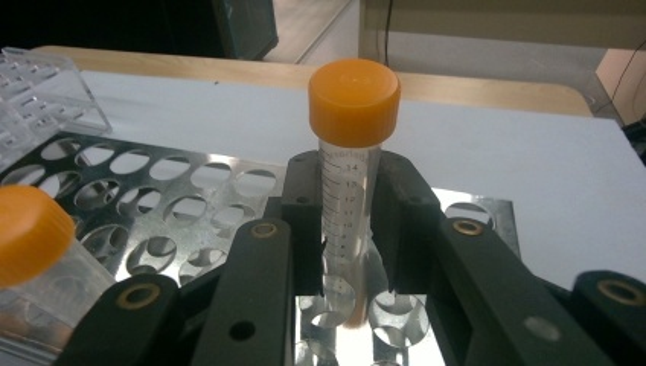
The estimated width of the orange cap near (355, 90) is 1.7 cm.
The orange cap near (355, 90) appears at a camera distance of 6.3 cm.
